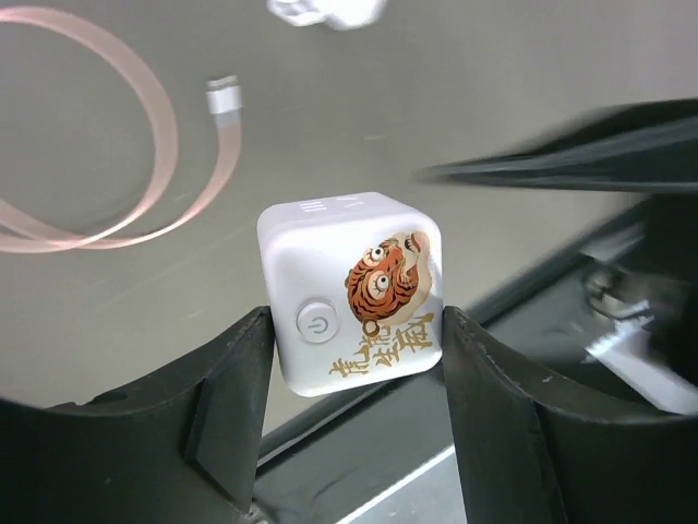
From this vantage point, how far off is pixel 196,330 in m? Tell me briefly. -> 0.337 meters or so.
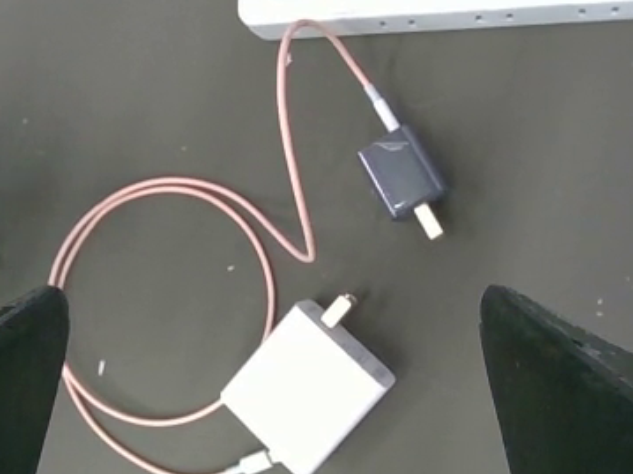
From this vantage point, how far off is pixel 182,340 in m? Tell me briefly. -> 0.350 meters or so.
